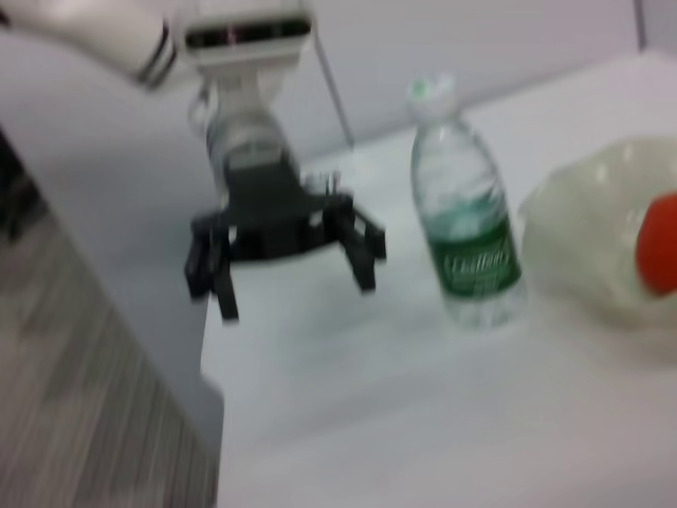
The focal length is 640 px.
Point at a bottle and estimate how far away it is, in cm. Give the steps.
Location: (464, 228)
Endpoints: (434, 79), (489, 327)
Size in the image = sqrt((489 - 434)**2 + (327 - 79)**2) = 254 px
Physical size ~ 17.5 cm
Depth = focal length * physical size / size in the image = 640 * 17.5 / 254 = 44.1 cm
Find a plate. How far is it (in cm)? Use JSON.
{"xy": [591, 238], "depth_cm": 48.8}
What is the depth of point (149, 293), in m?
0.961
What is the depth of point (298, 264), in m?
0.628
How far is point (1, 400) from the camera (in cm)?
187.6
